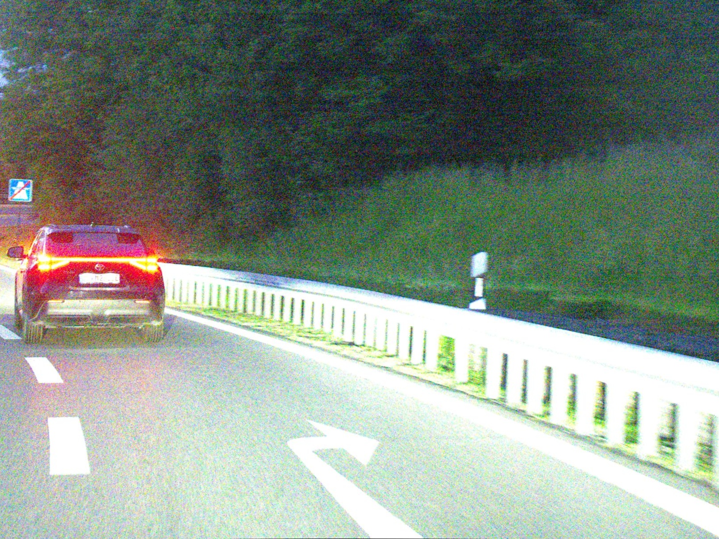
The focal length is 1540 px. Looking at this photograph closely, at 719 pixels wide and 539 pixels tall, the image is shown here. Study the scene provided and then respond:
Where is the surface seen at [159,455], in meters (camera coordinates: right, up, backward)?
(-1.40, -1.29, -10.76)

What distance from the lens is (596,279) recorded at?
16.2 m

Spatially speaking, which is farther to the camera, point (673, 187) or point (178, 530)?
point (673, 187)

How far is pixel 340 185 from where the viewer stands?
34734 mm

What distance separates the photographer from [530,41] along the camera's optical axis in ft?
116

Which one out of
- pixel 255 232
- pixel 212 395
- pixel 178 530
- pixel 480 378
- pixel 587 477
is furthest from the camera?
pixel 255 232

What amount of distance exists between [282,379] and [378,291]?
7338 millimetres

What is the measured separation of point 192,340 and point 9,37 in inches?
1871

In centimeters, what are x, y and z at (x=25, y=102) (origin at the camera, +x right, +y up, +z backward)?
(-1364, 679, -6273)

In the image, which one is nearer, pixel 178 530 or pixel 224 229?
pixel 178 530

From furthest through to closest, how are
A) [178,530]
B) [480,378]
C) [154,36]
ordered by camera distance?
[154,36] → [480,378] → [178,530]

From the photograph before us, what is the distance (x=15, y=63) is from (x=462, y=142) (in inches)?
1603

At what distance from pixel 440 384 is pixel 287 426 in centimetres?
358

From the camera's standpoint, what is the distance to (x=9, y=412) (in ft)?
43.3

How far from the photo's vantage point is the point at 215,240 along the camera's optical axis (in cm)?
4092

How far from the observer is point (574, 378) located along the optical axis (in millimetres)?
12116

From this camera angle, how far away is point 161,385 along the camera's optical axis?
15591 mm

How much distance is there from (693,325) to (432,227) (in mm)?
13717

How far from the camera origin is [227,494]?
9154mm

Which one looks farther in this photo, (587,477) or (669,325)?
(669,325)

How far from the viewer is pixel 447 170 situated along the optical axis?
34.1 meters

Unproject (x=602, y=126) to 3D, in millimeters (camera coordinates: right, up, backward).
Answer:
(5553, 3245, -35186)

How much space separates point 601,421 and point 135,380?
19.8 ft
